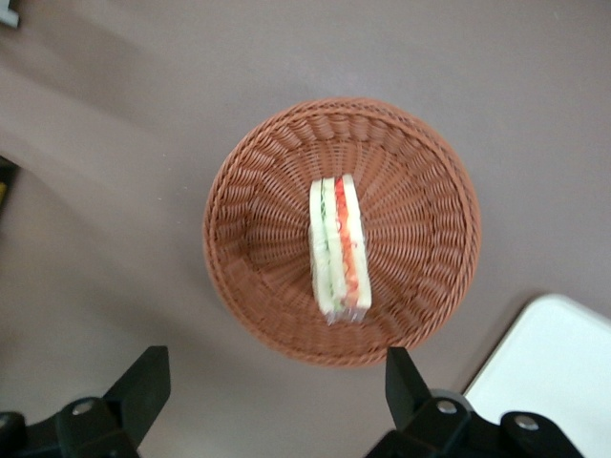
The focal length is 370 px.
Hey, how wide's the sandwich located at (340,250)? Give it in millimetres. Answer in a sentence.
To grasp the sandwich located at (340,250), the gripper must open about 52 mm.
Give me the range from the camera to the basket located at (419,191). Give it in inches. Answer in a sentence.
From the lens, the basket located at (419,191) is about 16 in away.
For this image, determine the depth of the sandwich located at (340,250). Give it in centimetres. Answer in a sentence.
The sandwich located at (340,250) lies at roughly 35 cm from the camera.
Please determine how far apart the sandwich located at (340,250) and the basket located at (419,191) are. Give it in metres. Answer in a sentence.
The segment joining the sandwich located at (340,250) and the basket located at (419,191) has a length of 0.13 m.
